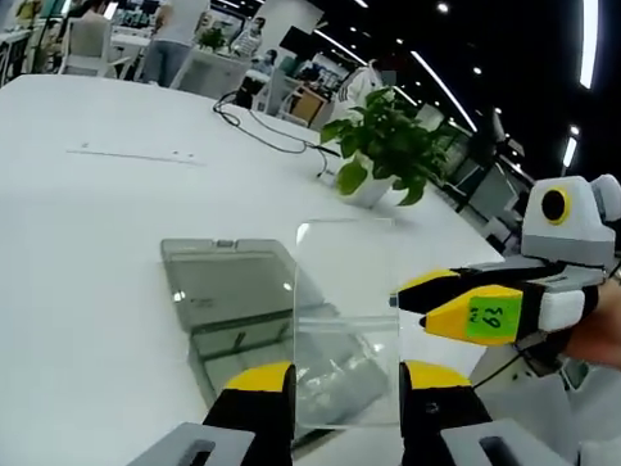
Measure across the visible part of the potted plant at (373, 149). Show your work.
Physical span ~ 28.9 cm
Opposite edges: (343, 120), (422, 196)
Span in pixels = sqrt((422 - 343)**2 + (196 - 120)**2) = 110 px
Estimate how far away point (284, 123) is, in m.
1.090
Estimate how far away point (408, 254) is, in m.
0.662
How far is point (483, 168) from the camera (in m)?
1.889
